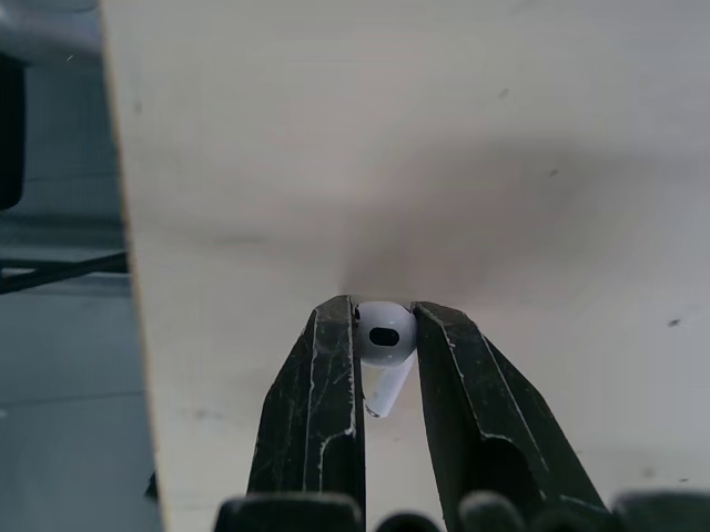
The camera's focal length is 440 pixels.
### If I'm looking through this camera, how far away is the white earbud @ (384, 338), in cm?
roughly 9.5 cm

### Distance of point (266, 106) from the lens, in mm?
roughly 88 mm

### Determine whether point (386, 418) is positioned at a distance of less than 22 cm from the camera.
yep

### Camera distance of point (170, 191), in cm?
roughly 9.3 cm

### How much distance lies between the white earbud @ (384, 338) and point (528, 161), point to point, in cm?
roughly 4.9 cm

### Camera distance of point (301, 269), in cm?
roughly 9.8 cm

